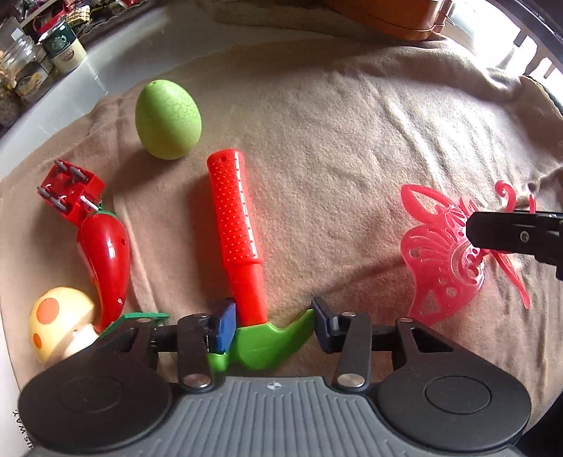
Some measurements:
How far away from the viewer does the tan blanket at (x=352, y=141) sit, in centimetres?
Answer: 19.6
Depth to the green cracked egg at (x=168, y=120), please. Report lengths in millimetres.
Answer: 151
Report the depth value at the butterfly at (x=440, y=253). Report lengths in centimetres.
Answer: 13.2
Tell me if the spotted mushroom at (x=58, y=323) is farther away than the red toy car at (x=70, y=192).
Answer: no
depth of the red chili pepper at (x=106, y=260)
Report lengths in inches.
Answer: 5.7
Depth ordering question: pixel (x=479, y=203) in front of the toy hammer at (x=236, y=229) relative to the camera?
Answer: no
